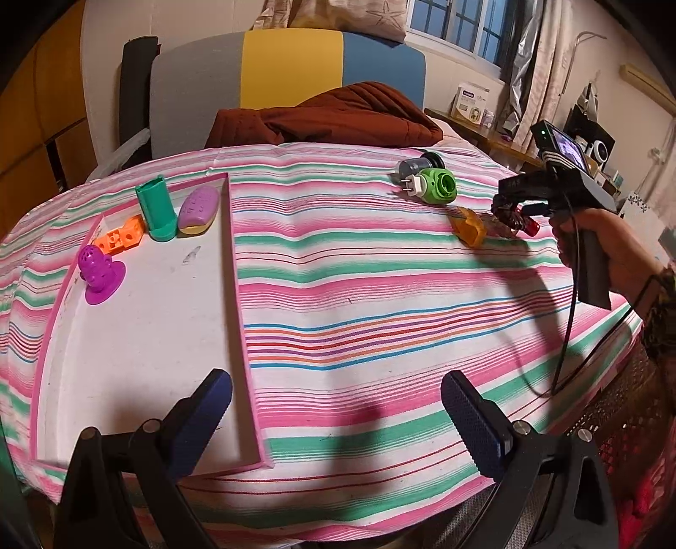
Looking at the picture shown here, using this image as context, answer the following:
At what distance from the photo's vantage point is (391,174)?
0.368 meters

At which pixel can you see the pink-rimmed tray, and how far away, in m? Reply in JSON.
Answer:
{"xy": [247, 380], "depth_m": 0.117}

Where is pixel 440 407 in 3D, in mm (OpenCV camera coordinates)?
(68, 73, 150)

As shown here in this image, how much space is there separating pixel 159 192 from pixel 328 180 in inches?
8.53

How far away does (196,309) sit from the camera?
176 millimetres

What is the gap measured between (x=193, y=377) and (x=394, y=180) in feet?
1.174

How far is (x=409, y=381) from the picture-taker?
16.1 centimetres

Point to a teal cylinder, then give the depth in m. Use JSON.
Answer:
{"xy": [156, 207], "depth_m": 0.210}

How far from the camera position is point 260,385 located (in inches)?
5.79

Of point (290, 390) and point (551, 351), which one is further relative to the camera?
point (551, 351)

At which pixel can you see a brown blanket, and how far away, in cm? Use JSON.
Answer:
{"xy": [329, 114], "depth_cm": 44.6}

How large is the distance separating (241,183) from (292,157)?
0.389 ft

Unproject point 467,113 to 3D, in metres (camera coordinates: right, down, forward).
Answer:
(0.663, -0.915, 0.938)

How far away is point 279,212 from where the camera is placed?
0.275 meters

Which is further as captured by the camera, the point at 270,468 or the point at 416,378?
the point at 416,378

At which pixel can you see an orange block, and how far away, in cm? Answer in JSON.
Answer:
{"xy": [122, 236], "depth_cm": 20.1}

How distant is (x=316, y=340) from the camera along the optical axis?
0.179 m

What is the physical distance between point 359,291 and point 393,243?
0.078m

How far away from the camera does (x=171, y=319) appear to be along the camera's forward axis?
168 millimetres

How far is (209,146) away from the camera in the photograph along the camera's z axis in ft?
1.369

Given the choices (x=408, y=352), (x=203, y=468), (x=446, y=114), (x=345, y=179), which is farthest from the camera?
(x=446, y=114)
